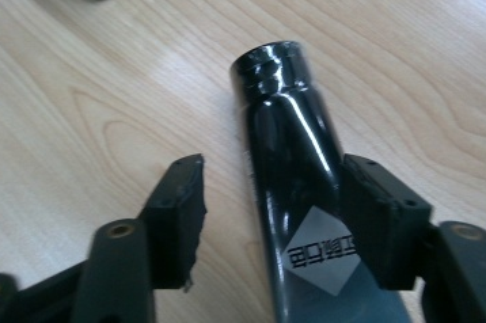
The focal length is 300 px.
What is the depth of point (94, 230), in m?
0.148
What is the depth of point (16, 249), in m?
0.147
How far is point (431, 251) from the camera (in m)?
0.067
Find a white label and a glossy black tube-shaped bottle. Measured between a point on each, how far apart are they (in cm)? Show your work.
White label: at (319, 257), depth ≈ 10.0 cm
Glossy black tube-shaped bottle: at (293, 154), depth ≈ 10.7 cm
Difference across the image ≈ 3.6 cm
Depth difference = 10.7 - 10.0 = 0.7 cm
Distance = sqrt(difference across the image^2 + depth difference^2) = sqrt(3.6^2 + 0.7^2) = 3.7 cm
